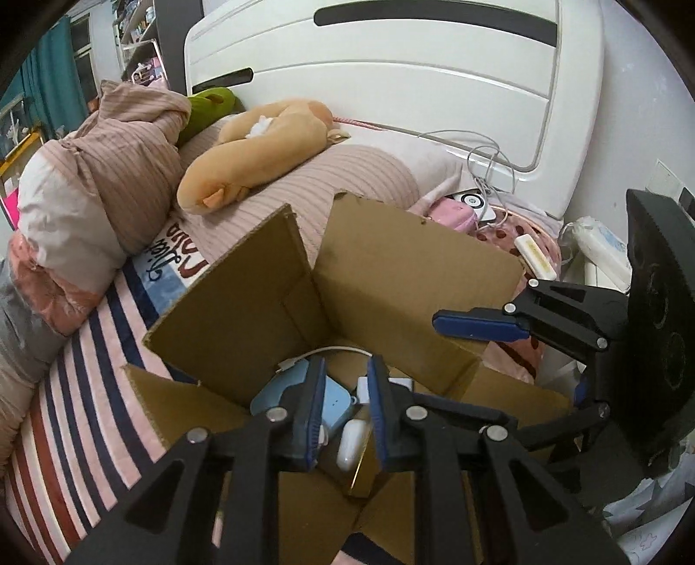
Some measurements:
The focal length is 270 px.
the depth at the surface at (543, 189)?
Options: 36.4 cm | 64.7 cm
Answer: 36.4 cm
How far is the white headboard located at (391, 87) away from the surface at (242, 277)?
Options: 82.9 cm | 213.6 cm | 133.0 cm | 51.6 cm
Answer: 51.6 cm
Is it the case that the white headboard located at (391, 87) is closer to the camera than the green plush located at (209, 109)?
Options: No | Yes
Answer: Yes
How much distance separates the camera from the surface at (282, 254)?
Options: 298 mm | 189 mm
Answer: 189 mm
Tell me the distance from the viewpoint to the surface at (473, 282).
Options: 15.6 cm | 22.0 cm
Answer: 15.6 cm
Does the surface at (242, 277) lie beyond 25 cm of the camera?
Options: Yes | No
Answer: No
